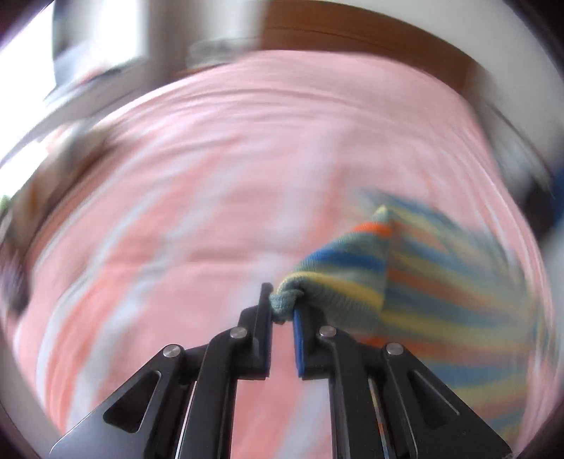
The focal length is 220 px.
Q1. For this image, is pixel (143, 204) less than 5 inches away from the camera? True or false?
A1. false

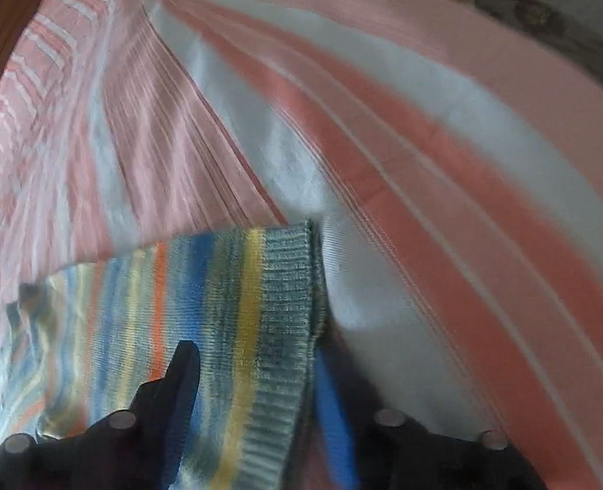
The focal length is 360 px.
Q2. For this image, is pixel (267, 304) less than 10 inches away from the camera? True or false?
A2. true

